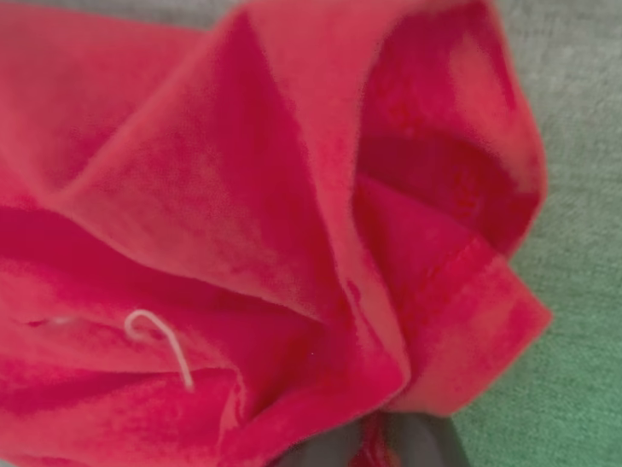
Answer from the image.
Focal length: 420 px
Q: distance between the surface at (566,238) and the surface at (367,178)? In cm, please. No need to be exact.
4 centimetres
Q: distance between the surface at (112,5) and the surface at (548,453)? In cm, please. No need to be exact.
13 centimetres
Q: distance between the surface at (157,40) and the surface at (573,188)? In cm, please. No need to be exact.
8 centimetres
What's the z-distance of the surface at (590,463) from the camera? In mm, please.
76 millimetres
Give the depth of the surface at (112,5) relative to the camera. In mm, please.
89 millimetres
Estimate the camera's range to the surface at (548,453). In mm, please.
78 millimetres
